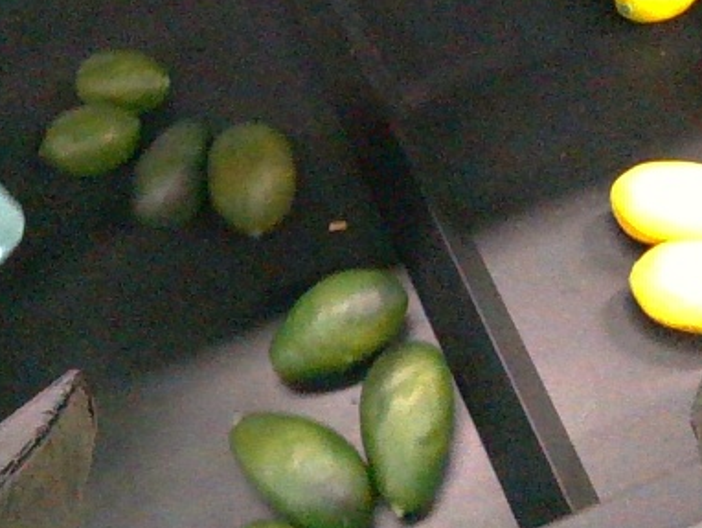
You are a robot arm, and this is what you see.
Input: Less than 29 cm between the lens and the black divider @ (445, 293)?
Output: no
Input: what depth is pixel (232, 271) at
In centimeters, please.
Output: 54.2 cm
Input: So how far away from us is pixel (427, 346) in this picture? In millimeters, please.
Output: 462 mm
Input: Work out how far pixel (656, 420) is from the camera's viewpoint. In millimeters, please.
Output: 457 mm
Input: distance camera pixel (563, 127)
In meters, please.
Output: 0.557 m
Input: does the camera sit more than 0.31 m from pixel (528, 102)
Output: yes
